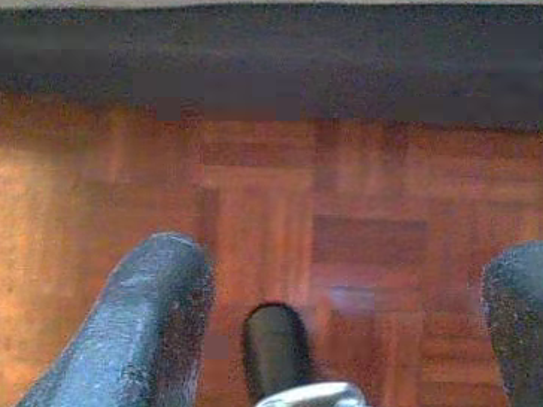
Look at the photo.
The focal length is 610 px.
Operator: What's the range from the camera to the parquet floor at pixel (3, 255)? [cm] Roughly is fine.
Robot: I'd estimate 68cm.
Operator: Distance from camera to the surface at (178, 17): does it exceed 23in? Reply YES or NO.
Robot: NO
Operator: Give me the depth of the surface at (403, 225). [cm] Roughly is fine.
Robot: Approximately 68cm.
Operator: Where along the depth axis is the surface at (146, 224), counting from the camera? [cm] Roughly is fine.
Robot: Approximately 68cm.
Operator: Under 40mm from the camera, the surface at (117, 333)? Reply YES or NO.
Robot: NO
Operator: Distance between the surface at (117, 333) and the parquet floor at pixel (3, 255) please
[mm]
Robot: Roughly 673mm in a straight line.
